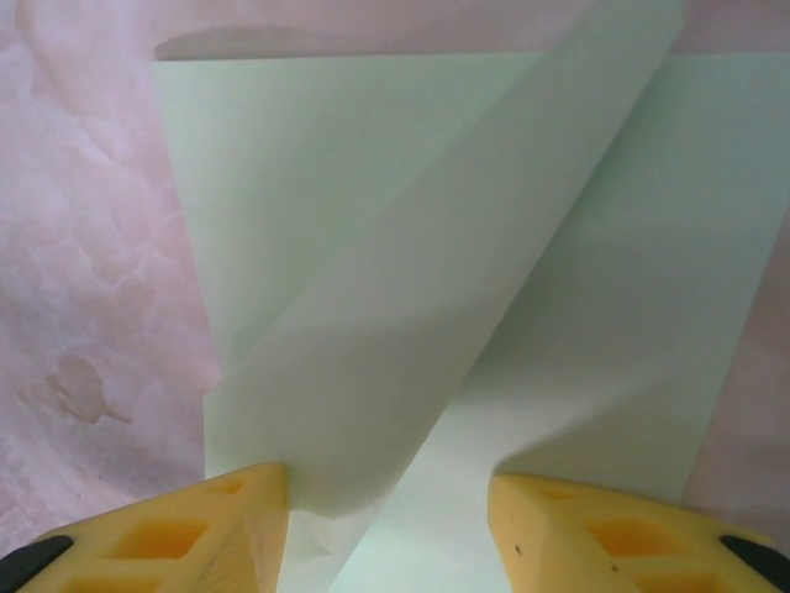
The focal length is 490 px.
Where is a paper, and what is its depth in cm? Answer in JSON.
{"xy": [594, 386], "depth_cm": 7.0}
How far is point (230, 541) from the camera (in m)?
0.07
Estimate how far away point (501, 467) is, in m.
0.09
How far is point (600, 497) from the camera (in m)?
0.07
